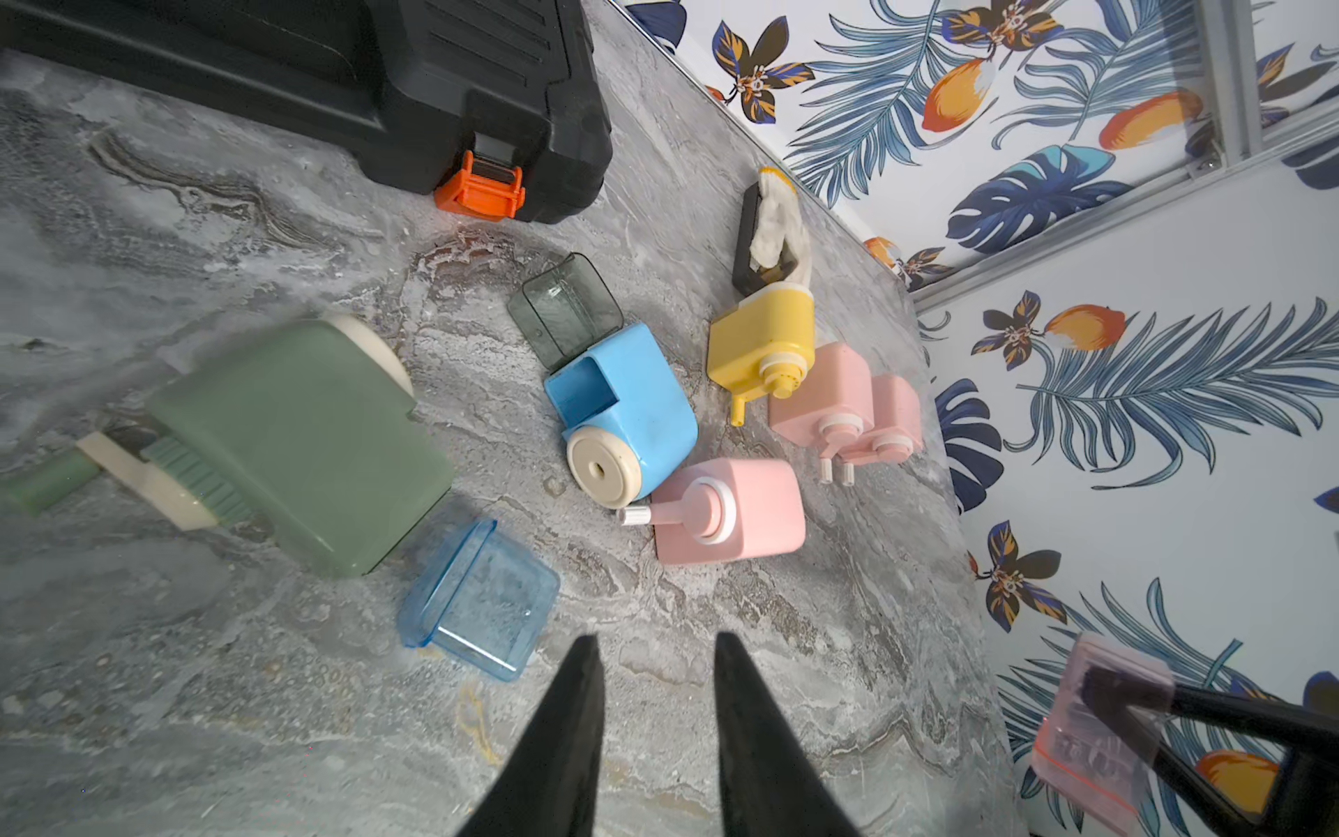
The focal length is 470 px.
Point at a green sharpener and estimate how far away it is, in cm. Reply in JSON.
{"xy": [304, 442], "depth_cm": 15.7}
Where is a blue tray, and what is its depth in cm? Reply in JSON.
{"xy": [479, 602], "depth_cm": 20.5}
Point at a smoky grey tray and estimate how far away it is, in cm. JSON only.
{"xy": [564, 312], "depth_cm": 29.8}
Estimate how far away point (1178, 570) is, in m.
0.537
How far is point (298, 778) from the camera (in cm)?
17.2
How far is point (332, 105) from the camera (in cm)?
20.3
